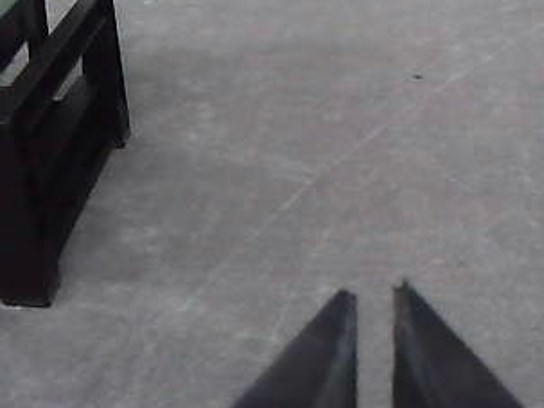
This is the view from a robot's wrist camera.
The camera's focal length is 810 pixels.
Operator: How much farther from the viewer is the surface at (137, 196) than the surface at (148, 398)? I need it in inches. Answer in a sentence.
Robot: How much farther the surface at (137, 196) is than the surface at (148, 398) from the camera: 3 inches.
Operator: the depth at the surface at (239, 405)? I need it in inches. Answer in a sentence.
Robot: The surface at (239, 405) has a depth from the camera of 4 inches.
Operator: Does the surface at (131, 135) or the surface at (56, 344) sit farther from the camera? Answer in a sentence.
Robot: Comparing how far the surface at (131, 135) and the surface at (56, 344) are from the camera, the farther is the surface at (131, 135).
